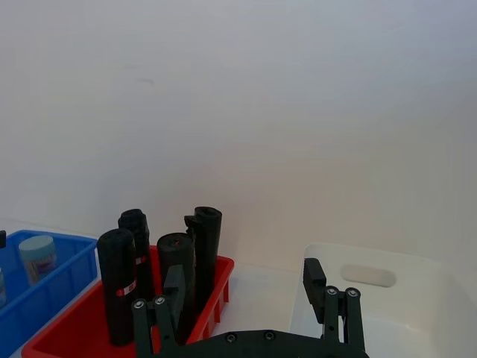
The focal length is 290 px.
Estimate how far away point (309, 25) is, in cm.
42.9
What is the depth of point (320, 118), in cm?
46.7
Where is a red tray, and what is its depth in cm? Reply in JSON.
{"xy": [77, 335], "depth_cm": 38.0}
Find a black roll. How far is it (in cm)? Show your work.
Pixel: (116, 253)
Edges: (103, 289), (135, 285)
Apparent size = sqrt((135 - 103)**2 + (289 - 285)**2) = 32 px
Actual size ~ 4.0 cm
Distance from the camera = focal length * actual size / apparent size = 290 * 4.0 / 32 = 36.2 cm
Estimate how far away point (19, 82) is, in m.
0.61
